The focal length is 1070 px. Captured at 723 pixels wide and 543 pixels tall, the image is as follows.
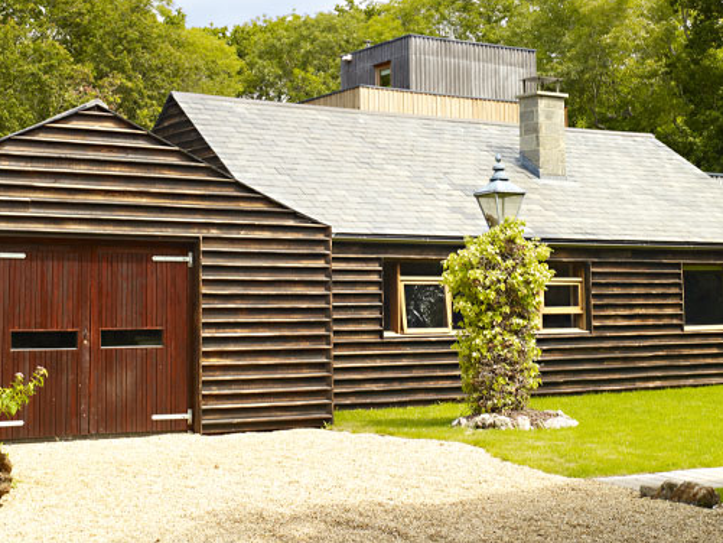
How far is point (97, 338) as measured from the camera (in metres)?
12.6

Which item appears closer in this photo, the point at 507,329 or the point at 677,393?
the point at 507,329

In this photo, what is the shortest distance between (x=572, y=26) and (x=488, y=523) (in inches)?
1564

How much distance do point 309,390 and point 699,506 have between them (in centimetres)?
644

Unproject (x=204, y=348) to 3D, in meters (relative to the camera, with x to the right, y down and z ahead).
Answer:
(-1.90, 0.93, 13.05)

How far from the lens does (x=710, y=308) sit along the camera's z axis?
64.3ft

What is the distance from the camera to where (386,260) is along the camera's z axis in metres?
16.3

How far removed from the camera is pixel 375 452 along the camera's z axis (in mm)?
10907

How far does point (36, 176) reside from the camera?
480 inches

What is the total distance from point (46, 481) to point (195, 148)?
9087 millimetres

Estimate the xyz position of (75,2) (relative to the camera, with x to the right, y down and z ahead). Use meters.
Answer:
(-9.90, -9.33, 37.21)

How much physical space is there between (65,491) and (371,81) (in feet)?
79.1

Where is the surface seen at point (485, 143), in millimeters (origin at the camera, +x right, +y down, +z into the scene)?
(2390, -2459, 20531)

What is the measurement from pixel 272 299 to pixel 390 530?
21.0 feet

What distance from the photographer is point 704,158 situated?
1309 inches

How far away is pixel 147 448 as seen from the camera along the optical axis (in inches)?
456

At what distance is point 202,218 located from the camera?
1310cm

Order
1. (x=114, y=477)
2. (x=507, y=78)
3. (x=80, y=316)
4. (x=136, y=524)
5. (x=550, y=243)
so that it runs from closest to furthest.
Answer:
(x=136, y=524) < (x=114, y=477) < (x=80, y=316) < (x=550, y=243) < (x=507, y=78)

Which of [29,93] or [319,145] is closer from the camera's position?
[319,145]

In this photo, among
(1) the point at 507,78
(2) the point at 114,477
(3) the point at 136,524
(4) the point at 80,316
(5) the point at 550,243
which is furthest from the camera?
(1) the point at 507,78

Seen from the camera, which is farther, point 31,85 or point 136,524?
point 31,85

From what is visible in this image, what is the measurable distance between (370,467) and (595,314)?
8.85m

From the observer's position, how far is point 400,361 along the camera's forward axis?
52.7 ft
